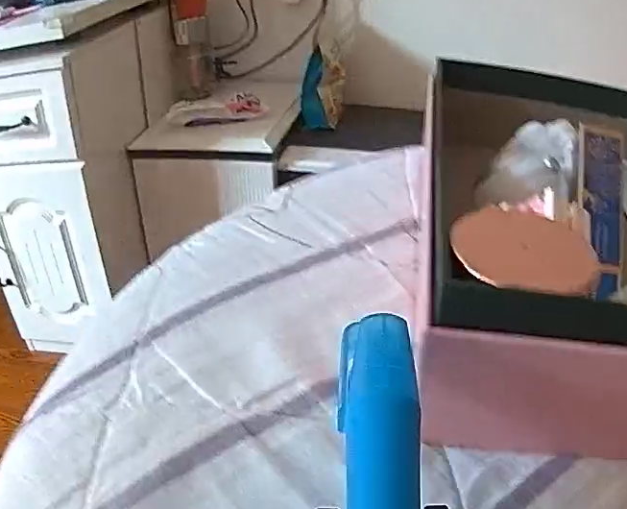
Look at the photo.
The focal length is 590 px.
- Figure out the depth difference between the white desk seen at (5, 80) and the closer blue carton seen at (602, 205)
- 66.7 centimetres farther.
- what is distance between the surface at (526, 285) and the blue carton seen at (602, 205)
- 9.5 centimetres or so.
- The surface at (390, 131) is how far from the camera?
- Roughly 122.3 centimetres.
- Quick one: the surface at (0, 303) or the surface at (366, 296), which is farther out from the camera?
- The more distant is the surface at (0, 303).
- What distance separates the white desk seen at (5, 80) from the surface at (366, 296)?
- 91.5 centimetres
